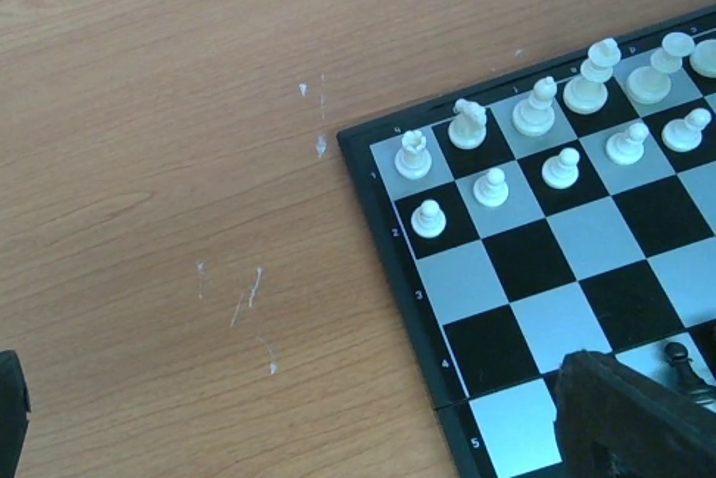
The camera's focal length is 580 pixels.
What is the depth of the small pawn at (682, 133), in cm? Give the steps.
Physical span ~ 2.3 cm
Edges: (669, 147), (706, 110)
Span in the image = sqrt((706 - 669)**2 + (147 - 110)**2) = 52 px
Depth = focal length * physical span / span in the image = 580 * 2.3 / 52 = 25.7 cm
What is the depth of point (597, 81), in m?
0.26
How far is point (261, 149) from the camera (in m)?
0.33
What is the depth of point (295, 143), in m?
0.32
